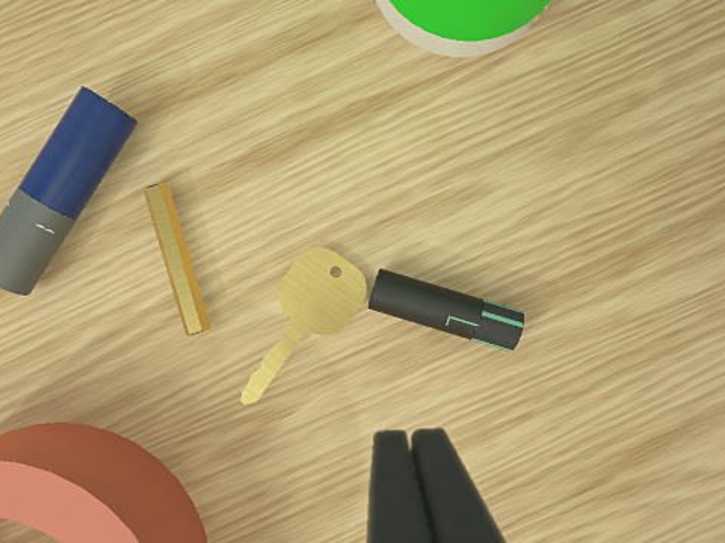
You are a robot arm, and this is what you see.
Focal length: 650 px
**Compute the norm of the vector from the battery near <446, 309> to the key near <310, 308>.
A. 2.7 cm
B. 4.6 cm
C. 1.6 cm
D. 0.9 cm**
B. 4.6 cm

**The key near <310, 308> — depth?
A. 5.9 cm
B. 22.2 cm
C. 42.8 cm
D. 11.5 cm**
B. 22.2 cm

**How far back from the lens is the battery near <446, 309>?
A. 41.2 cm
B. 21.1 cm**
B. 21.1 cm

**Which of these two is further from the camera: pixel <284, 368>, pixel <56, 480>?
A. pixel <284, 368>
B. pixel <56, 480>**
A. pixel <284, 368>

**What's the range from the camera to pixel <9, 243>?
A. 20.2 cm
B. 9.4 cm**
A. 20.2 cm

**depth of pixel <259, 107>
A. 22.6 cm
B. 46.5 cm**
A. 22.6 cm

**Find the distance between pixel <65, 430> and the camera.
A. 21.2 cm
B. 37.4 cm
C. 12.0 cm**
A. 21.2 cm

**Estimate depth: pixel <242, 228>.
A. 22.5 cm
B. 5.8 cm
C. 11.5 cm
D. 44.0 cm**
A. 22.5 cm

